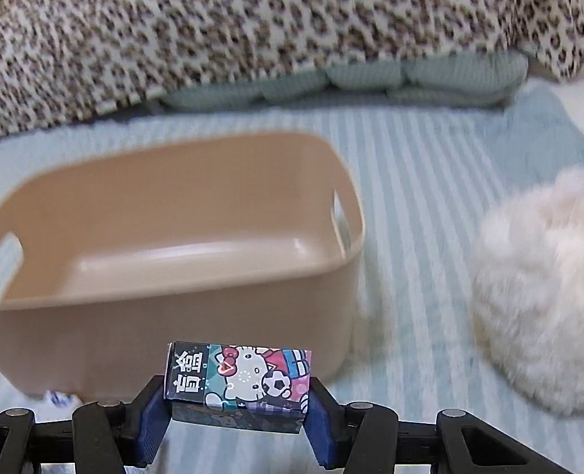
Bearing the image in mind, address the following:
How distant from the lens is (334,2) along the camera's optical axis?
23.36 inches

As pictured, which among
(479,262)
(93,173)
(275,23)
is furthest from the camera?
(275,23)

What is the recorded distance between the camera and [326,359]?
0.261 metres

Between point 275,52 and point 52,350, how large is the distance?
57.4cm

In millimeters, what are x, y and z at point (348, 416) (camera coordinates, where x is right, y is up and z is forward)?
(15, -44, 98)

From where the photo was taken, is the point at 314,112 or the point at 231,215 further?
the point at 314,112

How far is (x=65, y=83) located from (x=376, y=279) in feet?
2.180

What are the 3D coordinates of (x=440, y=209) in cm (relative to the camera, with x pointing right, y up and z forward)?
(16.6, 3.4, 45.1)

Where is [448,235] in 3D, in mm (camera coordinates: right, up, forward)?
(161, 4, 413)

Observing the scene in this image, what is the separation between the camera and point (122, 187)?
37.9cm

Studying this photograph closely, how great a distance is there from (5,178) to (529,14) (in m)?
0.955

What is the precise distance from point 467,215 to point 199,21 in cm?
49.8

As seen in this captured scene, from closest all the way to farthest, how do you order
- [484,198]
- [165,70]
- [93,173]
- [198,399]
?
[198,399] < [93,173] < [484,198] < [165,70]

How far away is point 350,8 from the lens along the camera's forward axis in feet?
1.963

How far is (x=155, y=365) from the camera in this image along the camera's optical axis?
0.793ft

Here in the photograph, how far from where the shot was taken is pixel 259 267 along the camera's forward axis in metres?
0.392

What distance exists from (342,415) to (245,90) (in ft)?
2.262

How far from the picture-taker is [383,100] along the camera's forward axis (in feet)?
2.379

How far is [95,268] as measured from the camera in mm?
405

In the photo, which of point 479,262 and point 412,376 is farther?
point 412,376

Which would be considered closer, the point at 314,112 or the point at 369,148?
the point at 369,148

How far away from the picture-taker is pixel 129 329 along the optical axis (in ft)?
0.709

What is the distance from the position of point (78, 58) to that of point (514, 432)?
81.0cm
